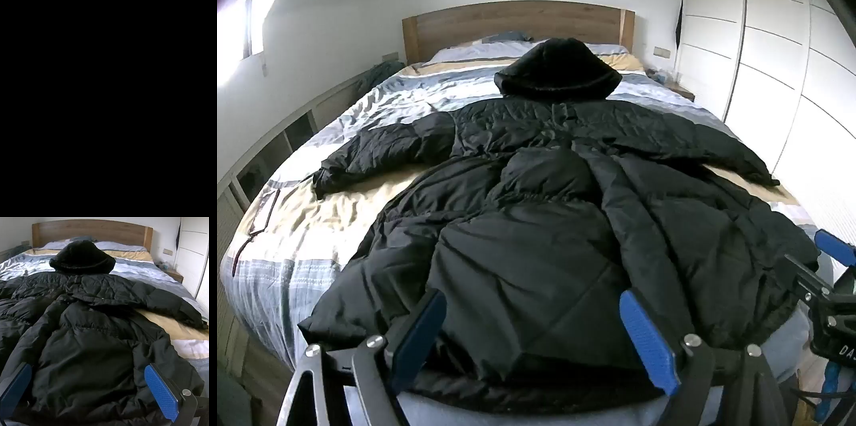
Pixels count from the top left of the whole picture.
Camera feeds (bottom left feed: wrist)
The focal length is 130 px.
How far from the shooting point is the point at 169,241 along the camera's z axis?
5.506 ft

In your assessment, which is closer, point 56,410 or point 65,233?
point 56,410

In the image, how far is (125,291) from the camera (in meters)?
0.502

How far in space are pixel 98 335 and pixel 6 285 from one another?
1.766ft

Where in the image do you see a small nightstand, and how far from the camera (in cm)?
(175, 274), 163.8 cm

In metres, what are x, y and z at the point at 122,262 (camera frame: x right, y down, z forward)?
(0.181, -0.544, 1.155)

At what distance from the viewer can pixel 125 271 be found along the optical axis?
0.879m

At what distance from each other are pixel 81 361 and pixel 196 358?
0.352 m

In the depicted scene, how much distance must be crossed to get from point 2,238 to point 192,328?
2487 mm

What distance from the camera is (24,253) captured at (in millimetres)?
1290

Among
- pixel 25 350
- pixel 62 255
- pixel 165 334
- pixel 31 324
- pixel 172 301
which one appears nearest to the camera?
pixel 25 350

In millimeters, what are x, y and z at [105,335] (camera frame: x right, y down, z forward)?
(3, 28, 276)

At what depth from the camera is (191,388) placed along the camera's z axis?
172mm

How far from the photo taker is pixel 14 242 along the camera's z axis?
1.628m

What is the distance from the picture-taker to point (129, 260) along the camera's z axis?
4.395ft

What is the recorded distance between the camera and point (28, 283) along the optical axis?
50.7cm

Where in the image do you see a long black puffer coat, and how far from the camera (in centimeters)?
[85,332], 26.3 centimeters

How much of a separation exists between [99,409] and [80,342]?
11.8 centimetres

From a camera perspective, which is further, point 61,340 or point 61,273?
point 61,273
